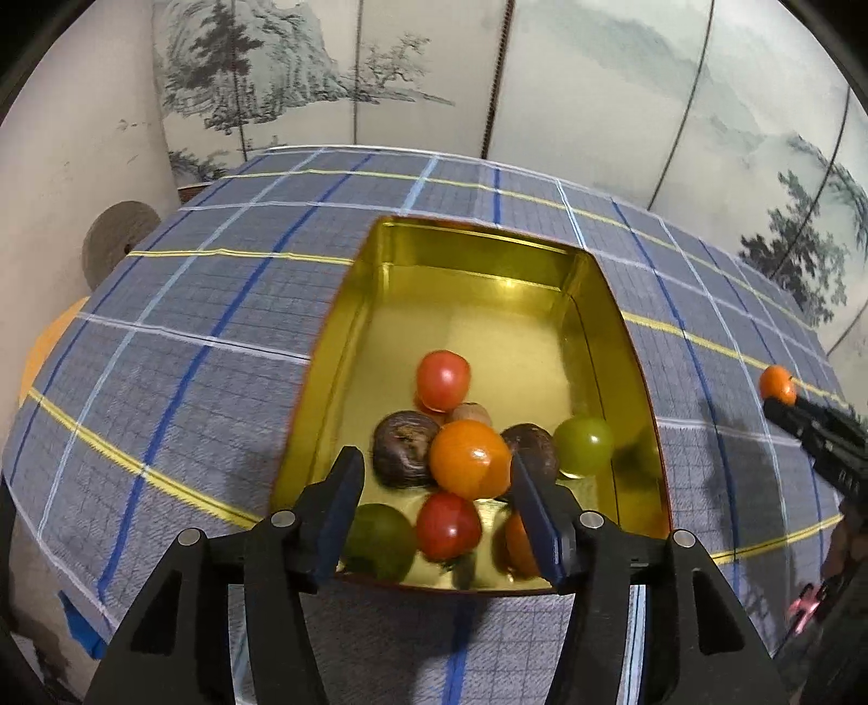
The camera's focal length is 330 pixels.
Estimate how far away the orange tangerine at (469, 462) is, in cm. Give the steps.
Actual size ≈ 3.6 cm
Endpoints: (467, 500), (472, 419)
Size in pixels = √((472 - 467)² + (500 - 419)²) = 81 px
Distance from the camera = focal length × actual size / size in pixels = 330 × 3.6 / 81 = 14.7 cm
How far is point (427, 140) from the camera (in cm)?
80.3
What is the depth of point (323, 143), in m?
0.938
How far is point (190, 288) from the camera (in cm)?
24.1
